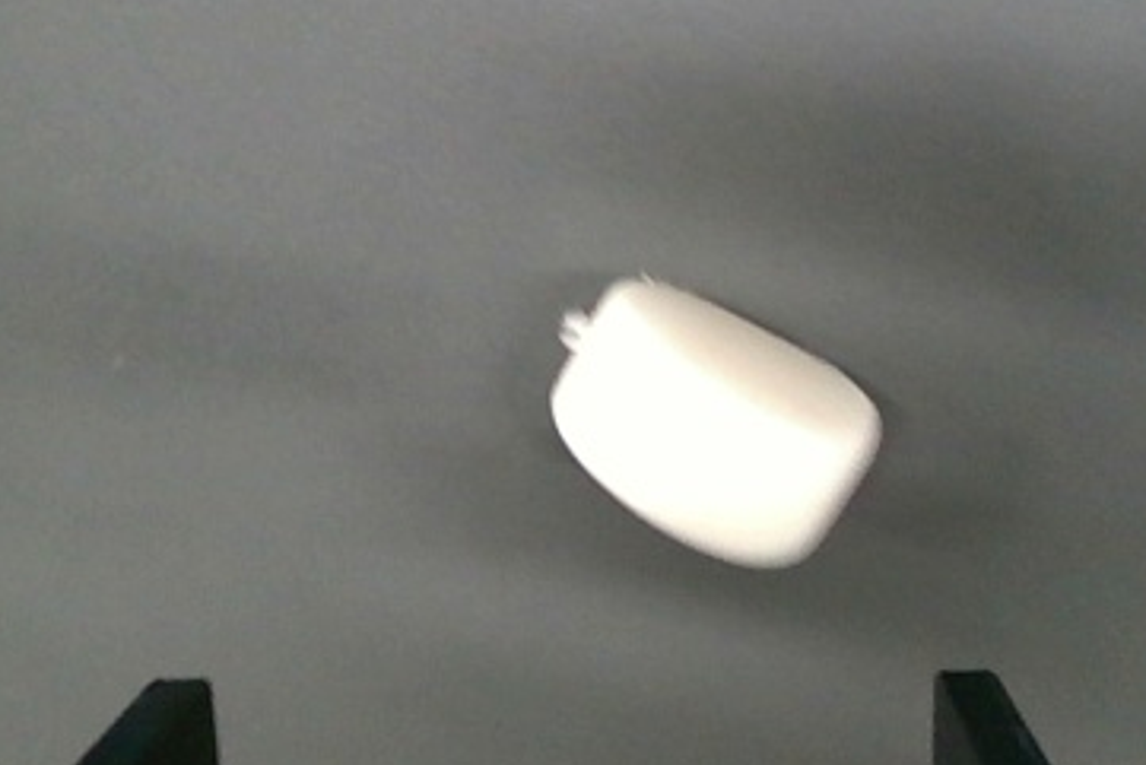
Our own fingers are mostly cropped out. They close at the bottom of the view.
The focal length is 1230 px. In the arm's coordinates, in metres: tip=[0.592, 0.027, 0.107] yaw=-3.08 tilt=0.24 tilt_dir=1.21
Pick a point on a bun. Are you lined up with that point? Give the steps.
Bun: pixel (722, 430)
Where the gripper would land: (649, 463)
Offset right in the image ≈ 0.015 m
Offset up in the image ≈ 0.007 m
Image right, in the arm's axes = (cos(yaw), sin(yaw)) = (cos(-3.08), sin(-3.08)) = (-0.998, -0.062)
Image up, in the arm's axes = (-sin(yaw), cos(yaw)) = (0.062, -0.998)
Move = offset right × image right + offset up × image up = 0.015 × (-0.998, -0.062) + 0.007 × (0.062, -0.998) = (-0.015, -0.008) m
New position = tip + move = (0.592, 0.027) + (-0.015, -0.008) = (0.577, 0.019) m
Distance to move = √((-0.015)² + (-0.008)²) = 0.017 m
Lined up (within 0.02 m)? 0.017 < 0.02, so yes
